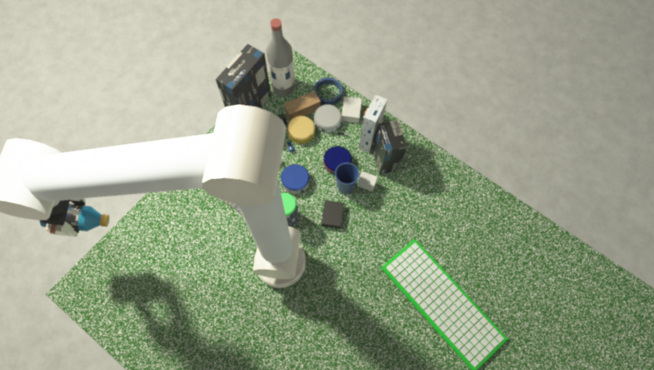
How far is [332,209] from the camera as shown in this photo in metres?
1.406

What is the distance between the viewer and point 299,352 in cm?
127.9

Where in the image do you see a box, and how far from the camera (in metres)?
(371, 122), 1.339 metres

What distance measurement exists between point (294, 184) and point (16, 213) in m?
0.711

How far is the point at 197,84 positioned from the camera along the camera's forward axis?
2707 mm

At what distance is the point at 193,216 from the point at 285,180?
285 millimetres

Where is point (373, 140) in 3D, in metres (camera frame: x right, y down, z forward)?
(0.140, -0.134, 1.465)

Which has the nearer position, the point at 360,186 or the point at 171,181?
the point at 171,181

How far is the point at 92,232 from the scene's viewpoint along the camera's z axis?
237.6cm

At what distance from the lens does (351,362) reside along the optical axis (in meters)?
1.272

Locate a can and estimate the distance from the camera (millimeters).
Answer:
(327, 118), 1509 millimeters

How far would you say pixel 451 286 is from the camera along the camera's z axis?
133.5 centimetres

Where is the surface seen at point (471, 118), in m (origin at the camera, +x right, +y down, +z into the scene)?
(0.782, -0.359, 2.650)

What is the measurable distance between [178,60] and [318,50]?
79.4 cm

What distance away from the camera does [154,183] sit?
76.3 cm

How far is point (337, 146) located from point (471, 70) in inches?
63.19

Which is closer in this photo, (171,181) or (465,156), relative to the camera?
(171,181)

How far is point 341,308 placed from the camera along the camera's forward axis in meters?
1.324
